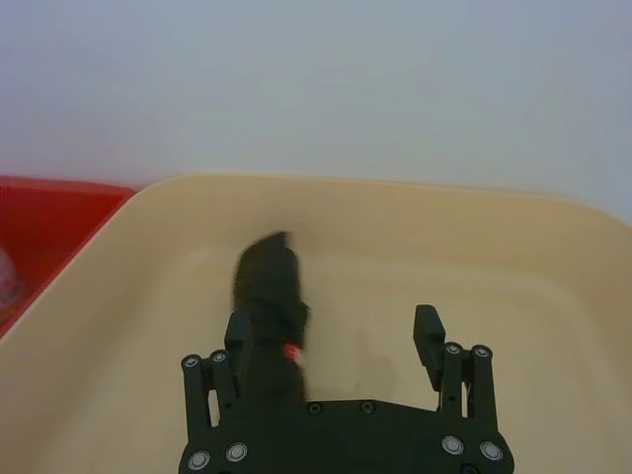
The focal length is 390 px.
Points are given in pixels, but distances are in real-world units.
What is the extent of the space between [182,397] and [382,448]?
0.184 metres

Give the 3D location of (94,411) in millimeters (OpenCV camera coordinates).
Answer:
(-135, 106, 233)

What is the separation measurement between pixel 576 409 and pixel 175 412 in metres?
0.251

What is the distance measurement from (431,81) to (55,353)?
0.915 feet

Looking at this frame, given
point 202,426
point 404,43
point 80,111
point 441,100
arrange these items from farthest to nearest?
point 80,111, point 441,100, point 404,43, point 202,426

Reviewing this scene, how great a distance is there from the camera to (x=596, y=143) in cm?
27.4

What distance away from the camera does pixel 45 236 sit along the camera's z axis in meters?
0.332

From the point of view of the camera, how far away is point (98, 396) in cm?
23.8

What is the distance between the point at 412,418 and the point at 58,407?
206mm

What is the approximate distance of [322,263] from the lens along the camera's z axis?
334 mm

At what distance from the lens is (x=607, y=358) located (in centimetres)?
26.7

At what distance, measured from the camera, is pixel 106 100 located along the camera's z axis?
0.278m

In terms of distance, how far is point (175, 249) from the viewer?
0.322 metres

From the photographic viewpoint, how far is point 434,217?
302 mm

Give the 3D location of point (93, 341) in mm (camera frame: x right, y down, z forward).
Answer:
(-140, 65, 241)

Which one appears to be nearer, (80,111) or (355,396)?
(355,396)

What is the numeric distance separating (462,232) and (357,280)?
0.092 metres

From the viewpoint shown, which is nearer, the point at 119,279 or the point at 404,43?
the point at 404,43

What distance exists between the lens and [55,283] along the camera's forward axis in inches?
8.41

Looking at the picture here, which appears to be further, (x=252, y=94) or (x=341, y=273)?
(x=341, y=273)

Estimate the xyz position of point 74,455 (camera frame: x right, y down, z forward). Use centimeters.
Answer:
(-13.5, 12.2, 21.4)

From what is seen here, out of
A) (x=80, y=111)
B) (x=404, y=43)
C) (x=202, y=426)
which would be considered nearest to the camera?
(x=202, y=426)

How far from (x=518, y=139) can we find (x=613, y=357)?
165 millimetres
